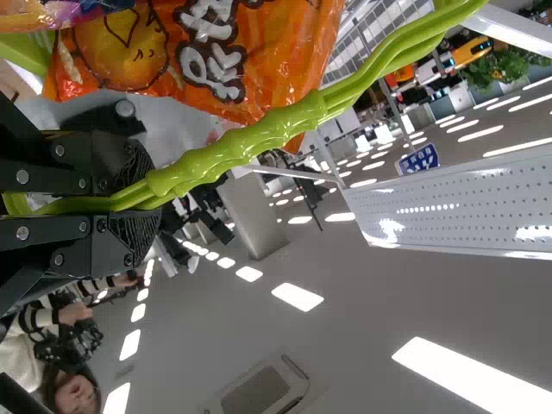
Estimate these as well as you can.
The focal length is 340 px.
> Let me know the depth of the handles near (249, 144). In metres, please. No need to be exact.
0.14 m.
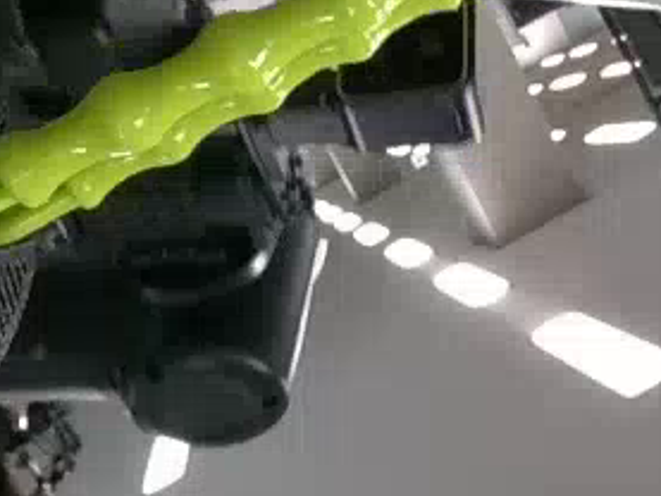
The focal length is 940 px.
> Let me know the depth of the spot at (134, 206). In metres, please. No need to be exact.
0.37 m.
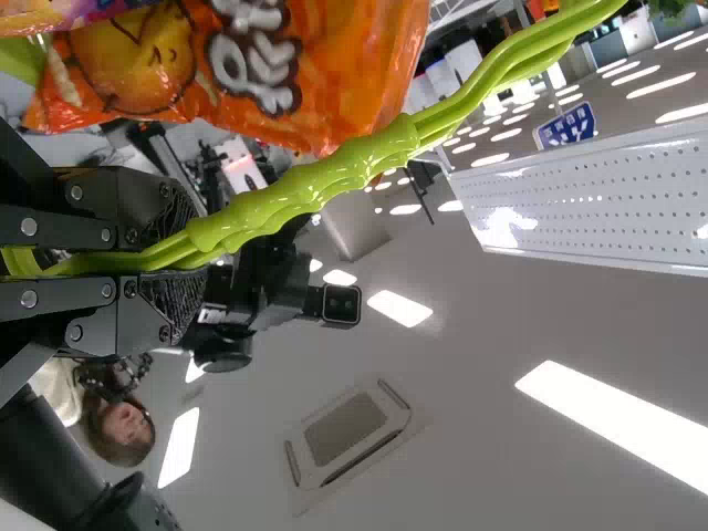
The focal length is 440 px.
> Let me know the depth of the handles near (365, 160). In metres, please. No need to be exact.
0.14 m.
